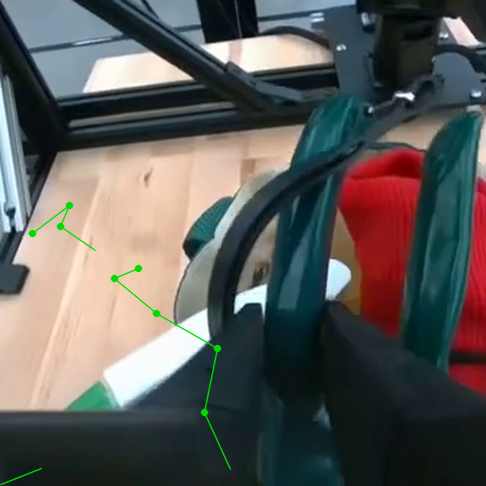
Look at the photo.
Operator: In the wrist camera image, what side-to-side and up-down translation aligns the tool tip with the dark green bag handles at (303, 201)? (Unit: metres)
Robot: right by 0.002, then up by 0.029
